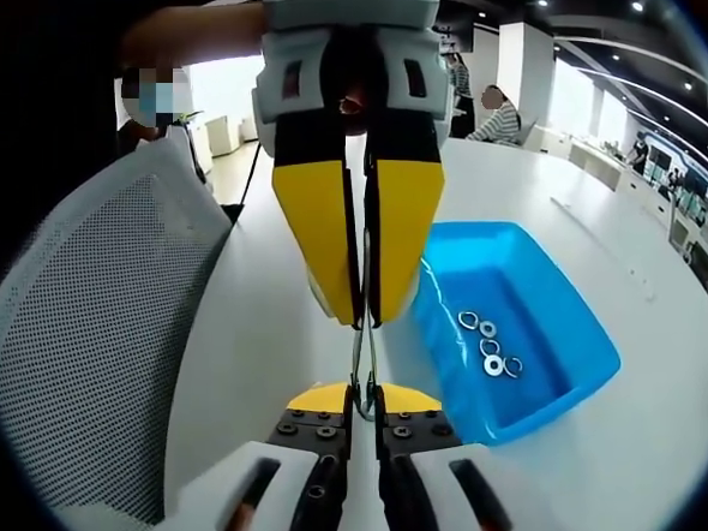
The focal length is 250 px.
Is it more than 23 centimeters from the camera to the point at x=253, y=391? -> No.
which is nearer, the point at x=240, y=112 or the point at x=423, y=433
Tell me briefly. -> That would be the point at x=423, y=433.
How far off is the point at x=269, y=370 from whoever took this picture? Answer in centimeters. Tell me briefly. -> Estimated at 16.1 centimeters.
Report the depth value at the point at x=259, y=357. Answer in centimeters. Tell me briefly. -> Roughly 16.9 centimeters.
